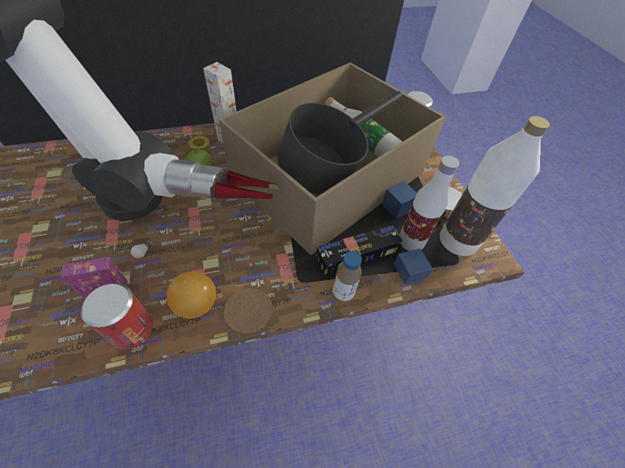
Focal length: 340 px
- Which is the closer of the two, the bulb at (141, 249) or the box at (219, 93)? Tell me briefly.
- Pretty sure it's the bulb.
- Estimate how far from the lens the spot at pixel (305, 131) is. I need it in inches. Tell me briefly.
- Roughly 30.3 in from the viewpoint.
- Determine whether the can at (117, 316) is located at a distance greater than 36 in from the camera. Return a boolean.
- false
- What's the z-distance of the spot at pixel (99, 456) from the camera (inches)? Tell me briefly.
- Close to 43.9 in.
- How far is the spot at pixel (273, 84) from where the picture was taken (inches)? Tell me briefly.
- The spot at pixel (273, 84) sits about 43.9 in away.
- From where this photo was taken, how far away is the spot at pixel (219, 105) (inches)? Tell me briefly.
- Maybe 32.6 in.
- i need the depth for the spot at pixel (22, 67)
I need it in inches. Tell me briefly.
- Roughly 20.0 in.
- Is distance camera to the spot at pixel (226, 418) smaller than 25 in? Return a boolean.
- false
